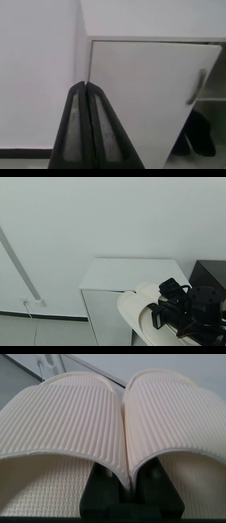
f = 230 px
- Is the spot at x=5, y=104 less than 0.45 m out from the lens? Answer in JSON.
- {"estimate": false}
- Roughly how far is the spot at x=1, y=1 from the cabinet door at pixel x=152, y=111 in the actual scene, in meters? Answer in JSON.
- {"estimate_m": 0.51}
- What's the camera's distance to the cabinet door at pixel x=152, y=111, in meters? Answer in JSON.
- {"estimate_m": 0.57}
